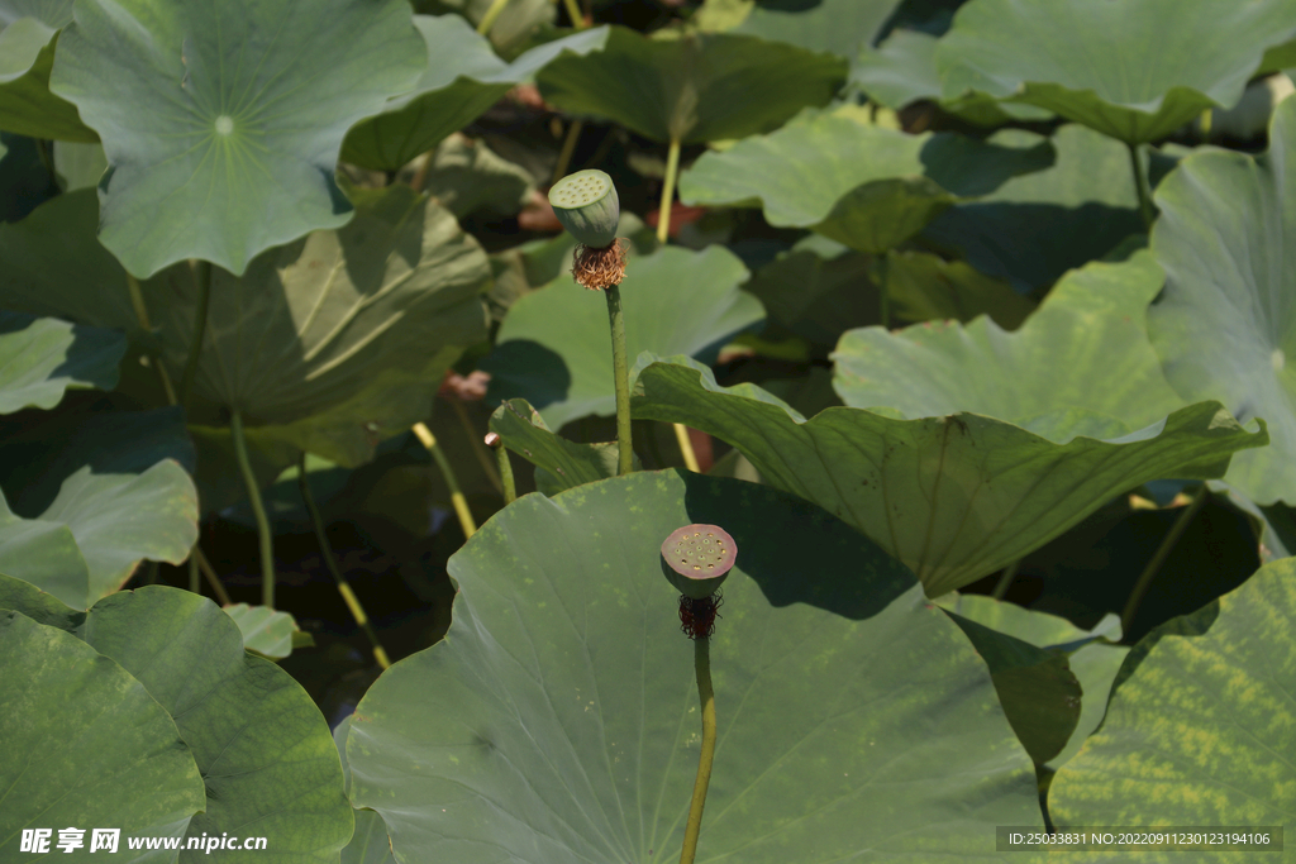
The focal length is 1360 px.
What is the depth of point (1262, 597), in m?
1.337
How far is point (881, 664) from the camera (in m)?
1.320
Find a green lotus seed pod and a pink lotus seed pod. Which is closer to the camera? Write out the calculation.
Green lotus seed pod: at (587, 206), depth: about 111.7 cm
Pink lotus seed pod: at (697, 558), depth: about 99.8 cm
Depths: 99.8 < 111.7
Answer: pink lotus seed pod
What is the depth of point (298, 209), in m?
1.638
